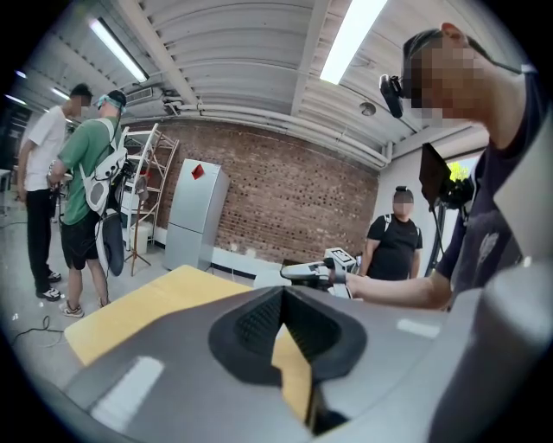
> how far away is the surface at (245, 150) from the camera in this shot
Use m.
1.95 metres.
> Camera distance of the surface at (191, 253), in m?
1.42 metres.
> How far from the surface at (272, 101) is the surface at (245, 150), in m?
0.90 metres.
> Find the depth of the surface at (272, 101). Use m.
1.63 metres.
